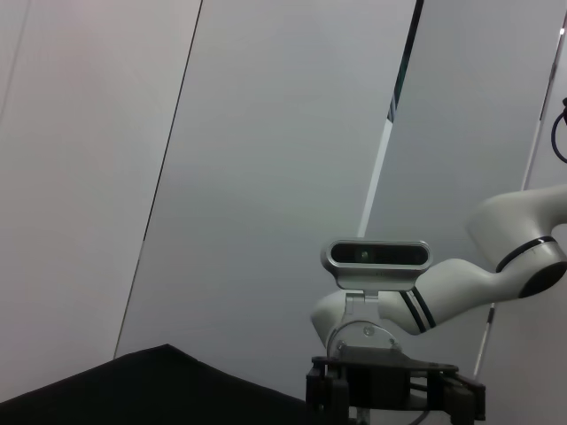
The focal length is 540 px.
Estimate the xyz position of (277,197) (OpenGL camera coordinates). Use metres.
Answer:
(0.000, 0.031, -0.982)

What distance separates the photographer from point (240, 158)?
0.987 metres

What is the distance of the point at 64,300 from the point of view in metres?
0.813

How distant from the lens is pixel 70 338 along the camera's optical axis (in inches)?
33.21

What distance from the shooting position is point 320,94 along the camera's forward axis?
0.985m

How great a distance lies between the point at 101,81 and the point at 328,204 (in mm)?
433

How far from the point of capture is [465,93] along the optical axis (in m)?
1.346

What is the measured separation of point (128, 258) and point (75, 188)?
0.198 meters

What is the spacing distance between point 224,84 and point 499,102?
2.365 feet

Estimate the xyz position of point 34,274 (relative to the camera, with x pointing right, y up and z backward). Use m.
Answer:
(-0.333, -0.081, -0.746)

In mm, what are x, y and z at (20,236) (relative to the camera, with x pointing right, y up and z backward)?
(-336, -29, -713)

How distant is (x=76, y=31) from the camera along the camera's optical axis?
0.732 metres

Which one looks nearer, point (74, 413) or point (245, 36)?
point (74, 413)

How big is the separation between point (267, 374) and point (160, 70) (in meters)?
0.569

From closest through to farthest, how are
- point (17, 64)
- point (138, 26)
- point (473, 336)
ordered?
1. point (17, 64)
2. point (138, 26)
3. point (473, 336)

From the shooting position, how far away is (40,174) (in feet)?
2.369

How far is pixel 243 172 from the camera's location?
985mm

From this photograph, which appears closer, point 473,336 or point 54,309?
point 54,309

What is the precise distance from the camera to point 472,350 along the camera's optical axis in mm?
1223

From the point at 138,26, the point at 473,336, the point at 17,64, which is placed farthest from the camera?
the point at 473,336

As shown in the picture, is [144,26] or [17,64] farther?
[144,26]

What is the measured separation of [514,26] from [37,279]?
126.9cm

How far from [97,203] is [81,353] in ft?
0.808
